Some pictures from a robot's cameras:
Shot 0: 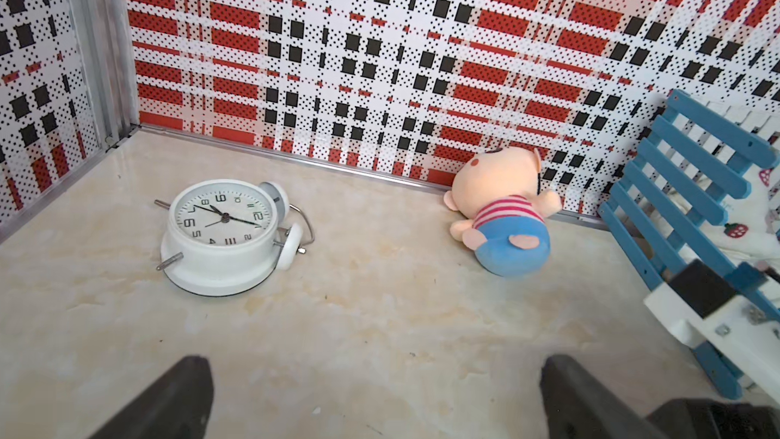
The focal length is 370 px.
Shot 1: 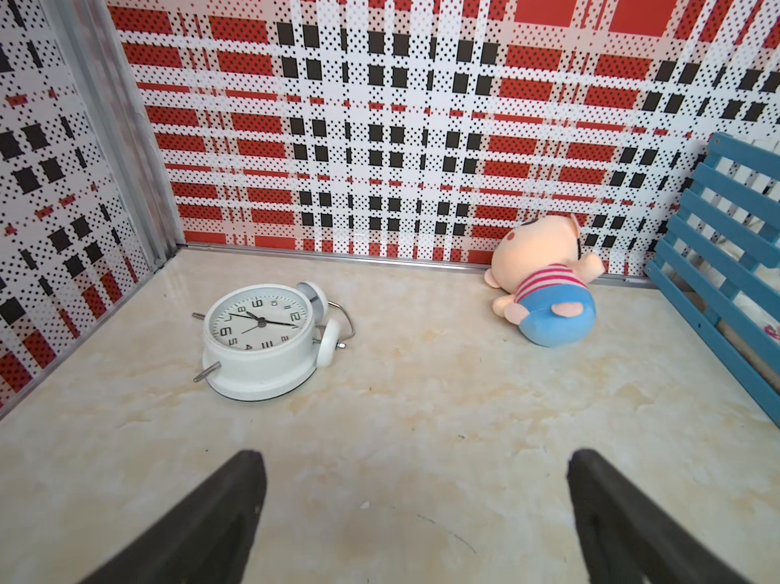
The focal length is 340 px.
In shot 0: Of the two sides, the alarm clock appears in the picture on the left.
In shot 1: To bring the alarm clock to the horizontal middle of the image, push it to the right.
